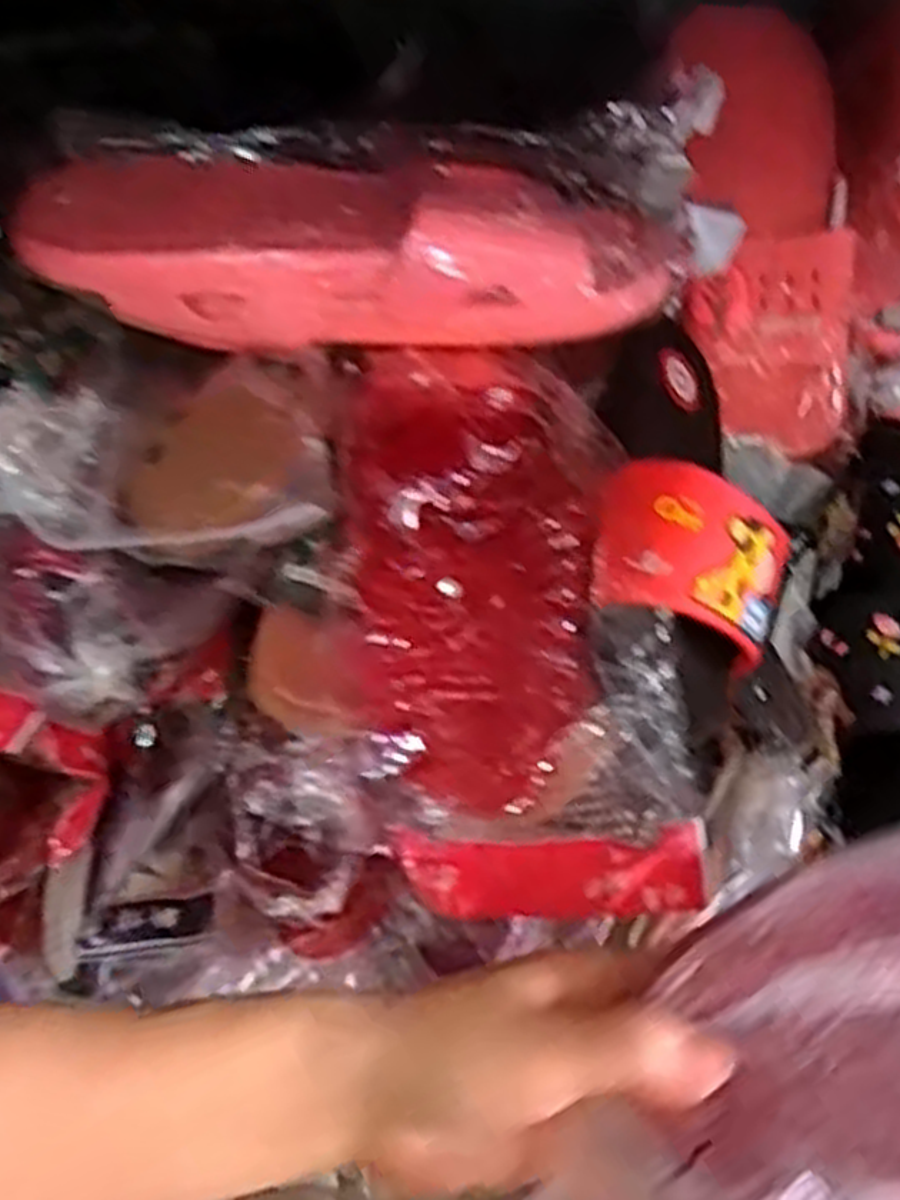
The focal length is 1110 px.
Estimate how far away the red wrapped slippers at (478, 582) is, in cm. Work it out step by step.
Edge pixels: (476, 349), (476, 815)
Physical size across the line of sight: about 20.1 cm
Apparent size = 815 - 349 = 466 px
Depth = focal length * physical size / apparent size = 1110 * 20.1 / 466 = 47.9 cm
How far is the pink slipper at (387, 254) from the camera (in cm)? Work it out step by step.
Edge pixels: (11, 245), (682, 258)
Physical size across the line of sight: about 32.7 cm
Apparent size = sqrt((682 - 11)^2 + (258 - 245)^2) = 671 px
Depth = focal length * physical size / apparent size = 1110 * 32.7 / 671 = 54.1 cm
